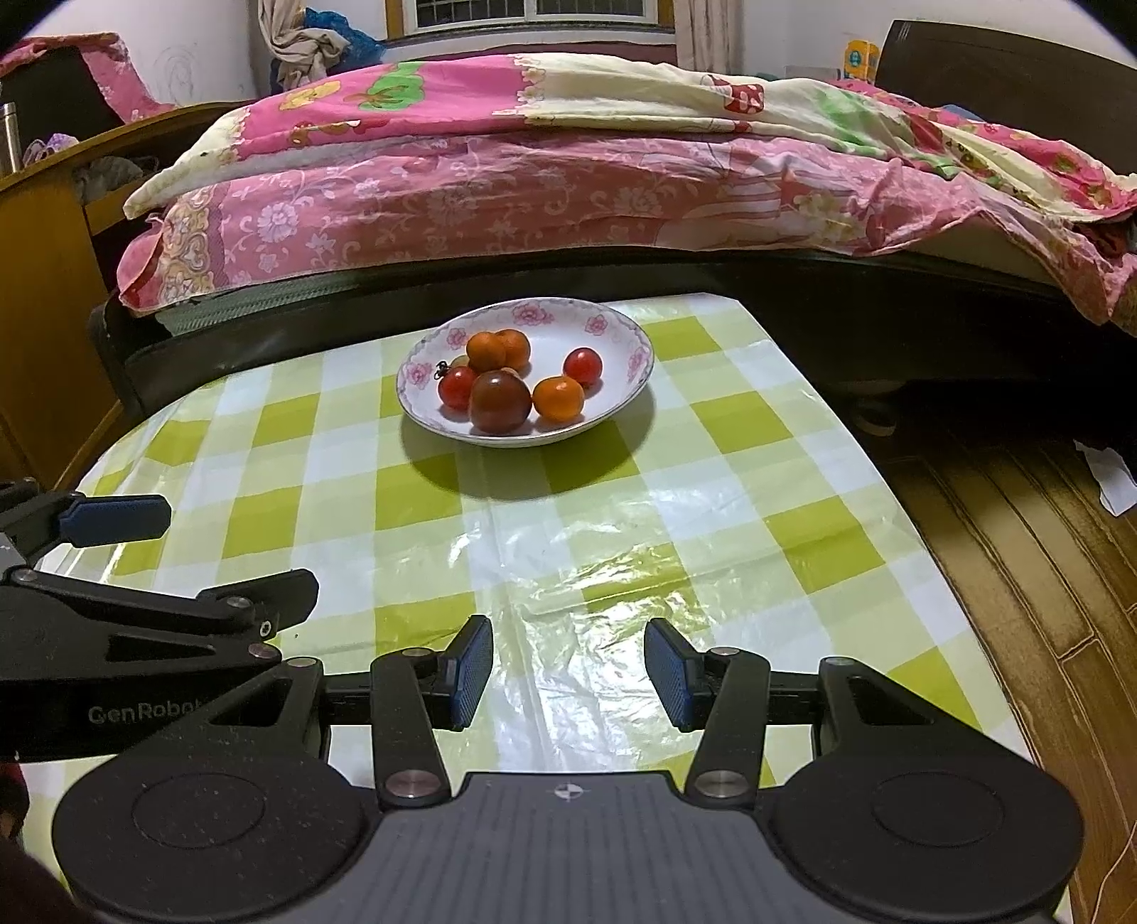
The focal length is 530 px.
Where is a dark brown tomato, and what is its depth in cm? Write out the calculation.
Pixel: (499, 402)
Edges: (468, 409), (530, 395)
Size in the image = √((530 - 468)² + (409 - 395)²) = 64 px
Real size ≈ 4.1 cm
Distance = focal length · real size / size in the image = 530 · 4.1 / 64 = 34.0 cm
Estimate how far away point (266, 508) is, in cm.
31.8
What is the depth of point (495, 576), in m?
0.279
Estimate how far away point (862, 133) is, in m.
0.470
